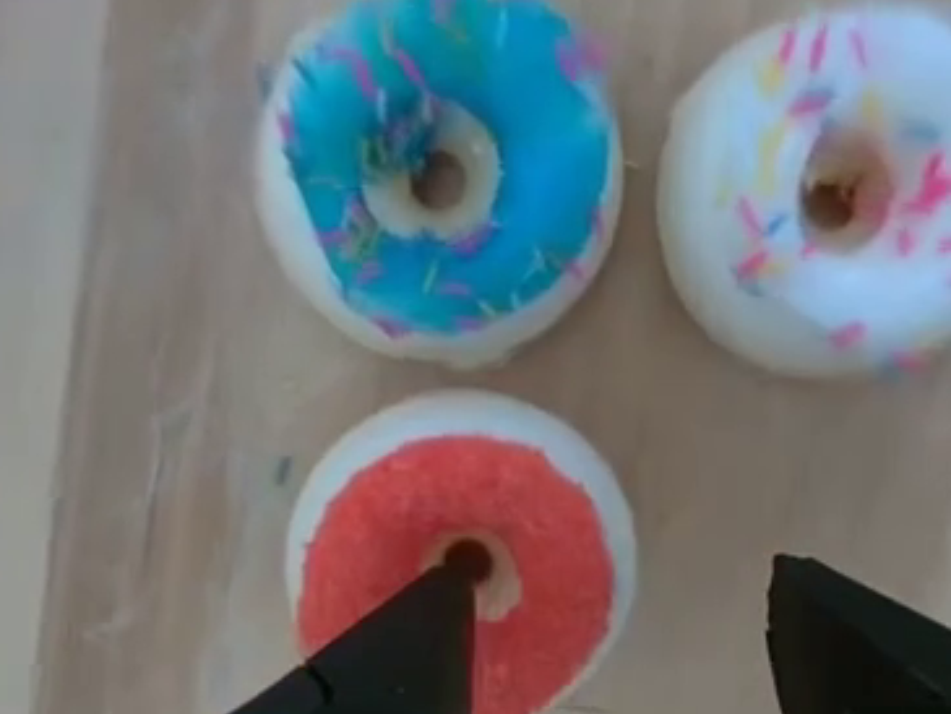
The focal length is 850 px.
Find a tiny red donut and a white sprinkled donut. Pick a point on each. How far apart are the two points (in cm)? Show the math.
Tiny red donut: pixel (457, 485), depth: about 11.3 cm
White sprinkled donut: pixel (845, 165), depth: about 11.5 cm
Gap in the image plane: about 6.9 cm
Depth gap = 11.5 - 11.3 = 0.2 cm
Distance = sqrt(gap in the image plane^2 + depth gap^2) = sqrt(6.9^2 + 0.2^2) = 6.9 cm
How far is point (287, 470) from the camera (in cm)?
13.4
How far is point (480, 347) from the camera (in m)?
0.115
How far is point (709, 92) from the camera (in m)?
0.110
